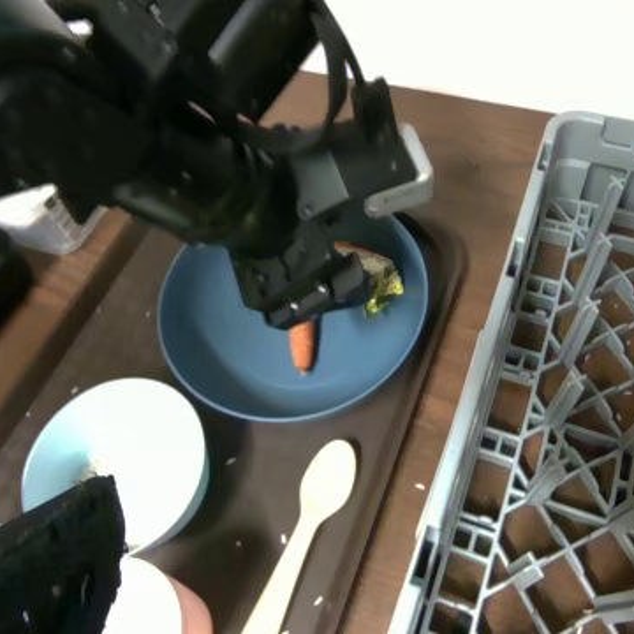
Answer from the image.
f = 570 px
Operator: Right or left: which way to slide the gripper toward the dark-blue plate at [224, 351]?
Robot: left
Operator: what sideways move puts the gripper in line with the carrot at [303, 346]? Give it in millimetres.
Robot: 64 to the left
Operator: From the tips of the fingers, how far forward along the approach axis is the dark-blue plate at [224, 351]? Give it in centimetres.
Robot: 32.5
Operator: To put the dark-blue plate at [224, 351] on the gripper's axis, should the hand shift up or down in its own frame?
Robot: down
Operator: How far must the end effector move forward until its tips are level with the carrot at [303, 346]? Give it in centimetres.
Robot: 31.0
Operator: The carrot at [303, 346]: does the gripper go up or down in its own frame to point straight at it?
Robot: down
